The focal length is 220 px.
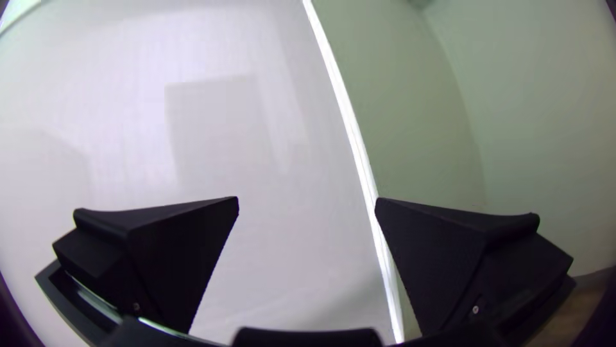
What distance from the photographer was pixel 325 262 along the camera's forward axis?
17.57 inches

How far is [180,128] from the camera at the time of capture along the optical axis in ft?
1.240

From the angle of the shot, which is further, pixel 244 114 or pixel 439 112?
pixel 439 112

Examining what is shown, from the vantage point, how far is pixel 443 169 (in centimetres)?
76.4

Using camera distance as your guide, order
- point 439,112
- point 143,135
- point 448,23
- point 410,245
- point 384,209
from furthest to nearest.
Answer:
1. point 448,23
2. point 439,112
3. point 143,135
4. point 384,209
5. point 410,245

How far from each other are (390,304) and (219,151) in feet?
2.067

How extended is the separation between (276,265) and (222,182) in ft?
0.648

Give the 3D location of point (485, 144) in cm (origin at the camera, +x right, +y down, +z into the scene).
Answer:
(104.6, -1.8, 99.4)

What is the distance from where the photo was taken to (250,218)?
0.399m

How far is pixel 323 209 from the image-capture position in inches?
18.74

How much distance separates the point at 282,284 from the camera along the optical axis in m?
0.390

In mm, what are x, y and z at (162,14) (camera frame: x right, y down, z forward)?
(-372, -339, 393)

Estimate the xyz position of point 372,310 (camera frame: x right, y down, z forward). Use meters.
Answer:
(0.177, 0.453, 0.469)

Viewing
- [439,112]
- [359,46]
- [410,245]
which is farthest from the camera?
[439,112]

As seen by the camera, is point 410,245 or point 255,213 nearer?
point 410,245

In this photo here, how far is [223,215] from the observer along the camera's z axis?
0.088 metres

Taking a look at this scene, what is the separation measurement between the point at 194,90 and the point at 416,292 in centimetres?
47.6

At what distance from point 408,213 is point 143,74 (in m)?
0.517

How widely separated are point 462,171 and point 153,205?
3.785 feet

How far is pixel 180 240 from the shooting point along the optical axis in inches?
2.31

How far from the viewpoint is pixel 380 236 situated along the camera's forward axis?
1.750 feet

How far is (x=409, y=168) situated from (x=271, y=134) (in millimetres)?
455
